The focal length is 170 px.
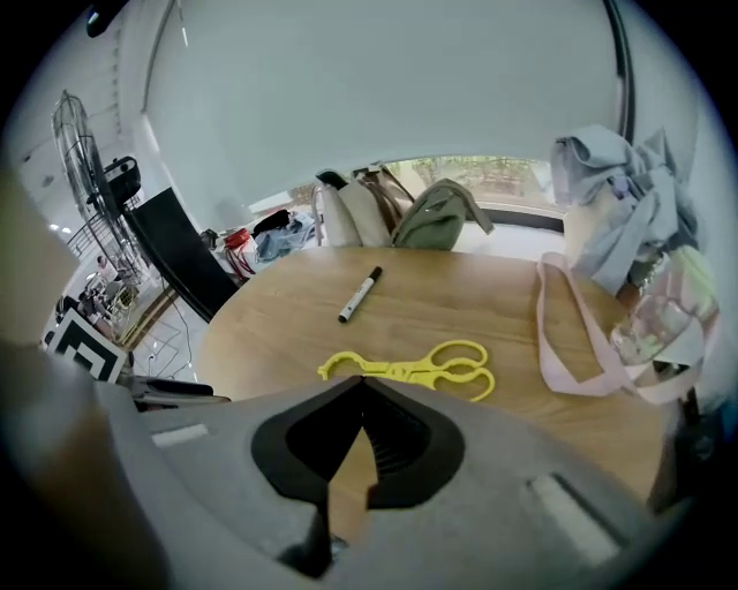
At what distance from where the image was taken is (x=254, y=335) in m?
0.330

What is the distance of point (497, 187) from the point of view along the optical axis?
1.949ft

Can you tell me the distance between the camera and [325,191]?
0.415m

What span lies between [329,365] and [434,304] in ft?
0.628

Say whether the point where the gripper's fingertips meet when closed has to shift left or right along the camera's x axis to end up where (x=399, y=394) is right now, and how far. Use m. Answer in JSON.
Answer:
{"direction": "right", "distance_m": 0.025}

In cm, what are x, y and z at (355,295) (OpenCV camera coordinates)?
(-1.6, 1.1, 32.0)

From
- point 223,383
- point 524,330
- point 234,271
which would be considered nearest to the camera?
point 524,330

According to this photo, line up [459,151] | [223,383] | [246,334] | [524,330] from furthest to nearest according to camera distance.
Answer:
1. [459,151]
2. [246,334]
3. [223,383]
4. [524,330]

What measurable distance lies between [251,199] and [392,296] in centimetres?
109.8

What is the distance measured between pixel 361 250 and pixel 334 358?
30.8cm

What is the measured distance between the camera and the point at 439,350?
8.49 inches

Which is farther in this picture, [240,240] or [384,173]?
[240,240]

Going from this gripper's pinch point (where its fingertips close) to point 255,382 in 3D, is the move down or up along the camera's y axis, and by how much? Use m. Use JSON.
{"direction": "down", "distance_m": 0.106}

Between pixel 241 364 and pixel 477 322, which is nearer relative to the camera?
pixel 477 322

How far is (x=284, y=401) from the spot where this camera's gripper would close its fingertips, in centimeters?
4.8

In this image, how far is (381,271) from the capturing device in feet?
1.194

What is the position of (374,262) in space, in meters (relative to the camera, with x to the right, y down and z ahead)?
(0.023, -0.066, 0.410)

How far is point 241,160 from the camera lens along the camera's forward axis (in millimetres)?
707

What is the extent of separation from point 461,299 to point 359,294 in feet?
0.593

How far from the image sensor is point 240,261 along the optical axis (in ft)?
3.657

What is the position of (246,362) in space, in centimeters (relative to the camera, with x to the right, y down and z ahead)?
(-22.8, 14.1, 28.3)

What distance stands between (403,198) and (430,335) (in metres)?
0.489

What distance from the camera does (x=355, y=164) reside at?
22.26 inches

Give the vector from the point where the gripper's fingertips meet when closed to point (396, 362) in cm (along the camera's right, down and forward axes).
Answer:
(5.0, 4.6, 11.7)

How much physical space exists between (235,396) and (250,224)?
36.37 inches

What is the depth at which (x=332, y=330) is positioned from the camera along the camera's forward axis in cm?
29.2

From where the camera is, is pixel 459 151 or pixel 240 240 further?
pixel 240 240
